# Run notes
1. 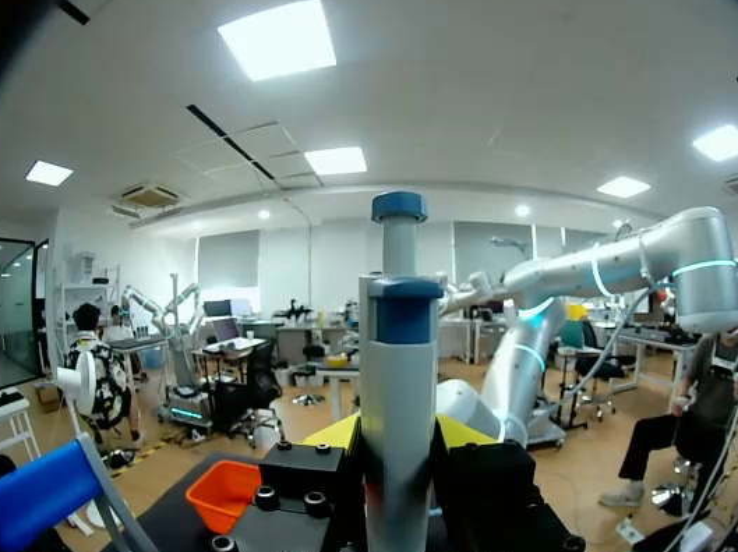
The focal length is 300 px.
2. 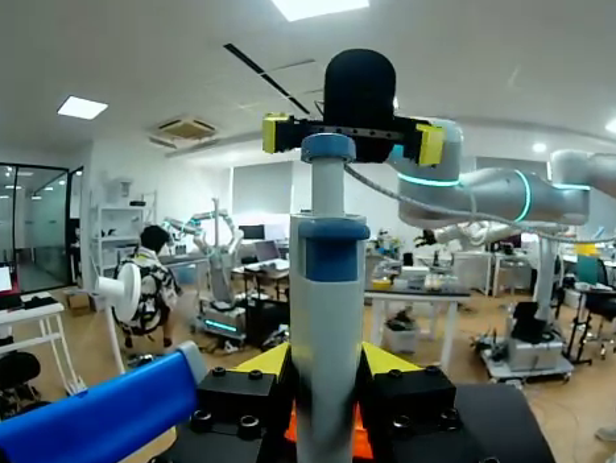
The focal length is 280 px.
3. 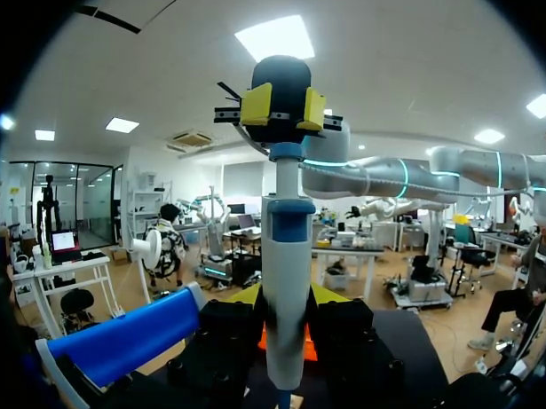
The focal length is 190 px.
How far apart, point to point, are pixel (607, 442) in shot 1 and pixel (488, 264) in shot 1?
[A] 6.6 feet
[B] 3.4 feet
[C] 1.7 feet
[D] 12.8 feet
D
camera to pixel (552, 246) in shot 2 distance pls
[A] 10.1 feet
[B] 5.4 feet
B
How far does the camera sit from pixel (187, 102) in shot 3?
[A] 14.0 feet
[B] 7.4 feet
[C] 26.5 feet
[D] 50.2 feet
B
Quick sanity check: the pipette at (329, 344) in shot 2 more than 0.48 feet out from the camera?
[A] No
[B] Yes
A
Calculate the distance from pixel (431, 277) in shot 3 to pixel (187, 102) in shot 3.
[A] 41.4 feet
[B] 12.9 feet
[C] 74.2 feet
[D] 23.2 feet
B
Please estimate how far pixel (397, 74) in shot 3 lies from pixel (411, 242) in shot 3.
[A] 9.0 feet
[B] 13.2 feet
B
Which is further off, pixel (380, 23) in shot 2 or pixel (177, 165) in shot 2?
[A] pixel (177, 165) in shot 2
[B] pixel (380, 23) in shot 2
A
